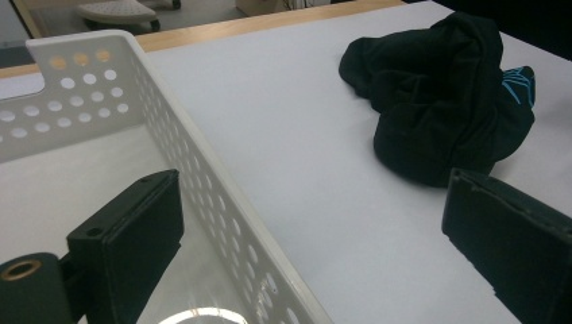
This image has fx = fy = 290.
Is the surface at (431, 45) located more distant from the camera compared to the surface at (38, 115)?
A) No
B) Yes
B
Report the depth value at the surface at (224, 261).
A) 31.5 cm
B) 10.5 cm
C) 54.5 cm
D) 18.2 cm
D
Can you measure the surface at (368, 186) to the surface at (92, 51)?
A) 12.0 cm
B) 24.2 cm
B
The surface at (368, 186) nearer to the lens than the surface at (167, 141)?
A) Yes
B) No
B
